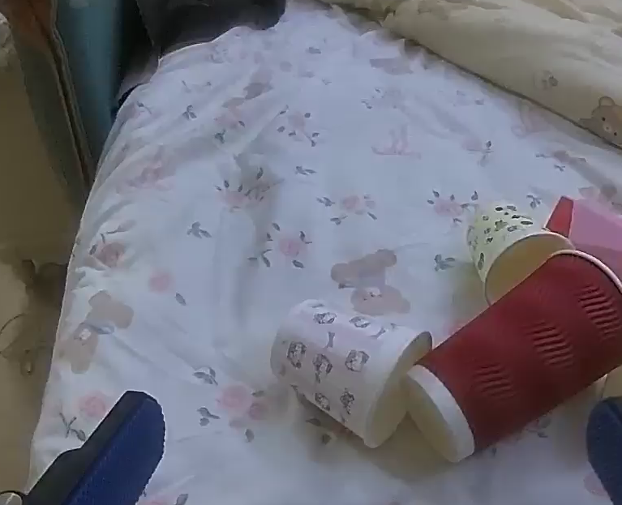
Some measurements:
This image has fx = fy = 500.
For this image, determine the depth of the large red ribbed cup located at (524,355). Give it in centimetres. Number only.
23.6
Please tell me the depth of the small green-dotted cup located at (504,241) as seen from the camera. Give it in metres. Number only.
0.305
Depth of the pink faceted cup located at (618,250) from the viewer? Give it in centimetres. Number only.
31.9
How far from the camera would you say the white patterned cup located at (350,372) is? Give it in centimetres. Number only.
24.3
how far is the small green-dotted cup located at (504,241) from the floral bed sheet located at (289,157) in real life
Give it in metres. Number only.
0.227
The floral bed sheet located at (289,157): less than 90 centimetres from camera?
Yes.
